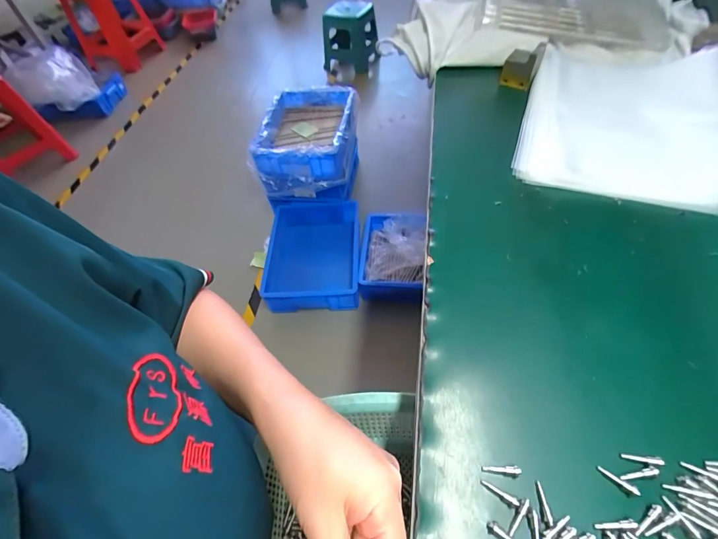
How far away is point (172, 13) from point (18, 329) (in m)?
2.363

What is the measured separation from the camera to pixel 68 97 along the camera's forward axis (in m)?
1.624

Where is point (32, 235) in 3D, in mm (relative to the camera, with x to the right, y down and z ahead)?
(-157, -16, 179)

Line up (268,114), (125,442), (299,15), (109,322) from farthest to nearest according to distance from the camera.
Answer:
1. (299,15)
2. (268,114)
3. (109,322)
4. (125,442)

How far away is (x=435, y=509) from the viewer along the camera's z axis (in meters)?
0.245

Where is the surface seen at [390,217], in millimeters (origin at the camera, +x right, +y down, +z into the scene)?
(104, -172, 1236)

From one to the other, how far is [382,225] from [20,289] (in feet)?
3.699

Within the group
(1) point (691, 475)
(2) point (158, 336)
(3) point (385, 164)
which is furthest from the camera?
(3) point (385, 164)

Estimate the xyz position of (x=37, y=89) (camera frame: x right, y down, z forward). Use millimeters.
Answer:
(-1341, -751, 1557)

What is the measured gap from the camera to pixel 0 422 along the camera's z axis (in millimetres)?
122

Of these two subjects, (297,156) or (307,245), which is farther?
(307,245)

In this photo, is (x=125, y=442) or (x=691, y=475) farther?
(x=691, y=475)

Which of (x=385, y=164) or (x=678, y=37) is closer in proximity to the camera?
(x=678, y=37)

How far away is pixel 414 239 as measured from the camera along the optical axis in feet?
3.842

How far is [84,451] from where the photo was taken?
15.8cm

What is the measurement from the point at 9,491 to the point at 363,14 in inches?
72.97

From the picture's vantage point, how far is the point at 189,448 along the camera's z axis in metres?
0.192

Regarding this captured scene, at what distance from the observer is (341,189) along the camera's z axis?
4.160 feet

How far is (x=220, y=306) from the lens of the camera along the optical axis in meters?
0.336

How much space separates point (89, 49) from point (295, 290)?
1.782m

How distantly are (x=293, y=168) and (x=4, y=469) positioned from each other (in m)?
1.159

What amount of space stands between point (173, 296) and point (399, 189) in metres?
1.555

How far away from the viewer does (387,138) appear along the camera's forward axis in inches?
66.11
